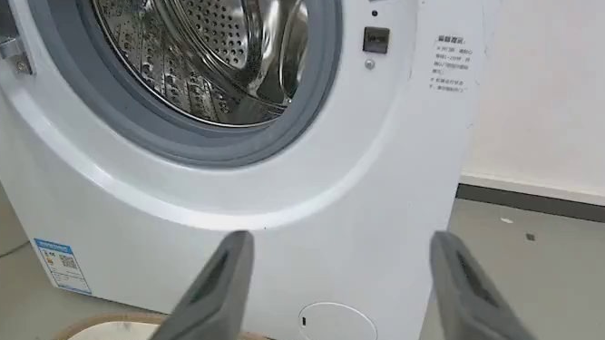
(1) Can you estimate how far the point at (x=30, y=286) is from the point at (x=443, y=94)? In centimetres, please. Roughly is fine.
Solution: ~80 centimetres
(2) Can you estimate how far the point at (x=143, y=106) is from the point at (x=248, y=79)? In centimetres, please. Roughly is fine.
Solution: ~34 centimetres
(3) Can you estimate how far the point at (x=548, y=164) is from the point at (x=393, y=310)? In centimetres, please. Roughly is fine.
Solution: ~57 centimetres
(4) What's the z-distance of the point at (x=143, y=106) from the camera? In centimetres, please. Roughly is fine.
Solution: 59 centimetres or so.
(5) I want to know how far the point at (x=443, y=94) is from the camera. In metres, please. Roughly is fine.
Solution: I'd say 0.40 metres.
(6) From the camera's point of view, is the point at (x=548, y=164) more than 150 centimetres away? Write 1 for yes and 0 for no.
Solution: 0
